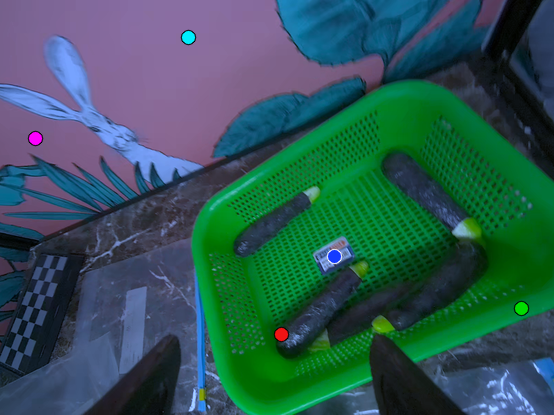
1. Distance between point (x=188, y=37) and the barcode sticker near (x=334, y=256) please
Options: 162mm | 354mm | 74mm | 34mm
354mm
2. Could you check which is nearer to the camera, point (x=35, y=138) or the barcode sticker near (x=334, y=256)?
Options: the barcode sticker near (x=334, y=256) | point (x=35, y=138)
the barcode sticker near (x=334, y=256)
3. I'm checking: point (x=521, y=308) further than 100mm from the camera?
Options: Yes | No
Yes
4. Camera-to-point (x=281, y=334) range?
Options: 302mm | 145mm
302mm
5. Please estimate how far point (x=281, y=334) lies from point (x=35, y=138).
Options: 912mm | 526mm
526mm
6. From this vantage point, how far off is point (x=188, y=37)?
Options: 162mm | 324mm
324mm
